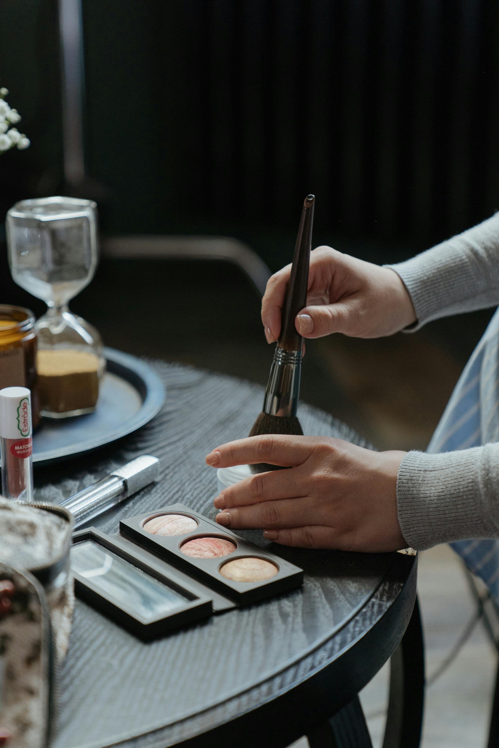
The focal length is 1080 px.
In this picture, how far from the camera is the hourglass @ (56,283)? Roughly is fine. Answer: 87 cm.
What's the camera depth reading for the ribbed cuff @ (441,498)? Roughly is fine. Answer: 67 cm.
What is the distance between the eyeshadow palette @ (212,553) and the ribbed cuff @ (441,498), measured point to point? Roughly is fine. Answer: 15 cm.
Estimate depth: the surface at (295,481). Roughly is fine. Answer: 68 cm.
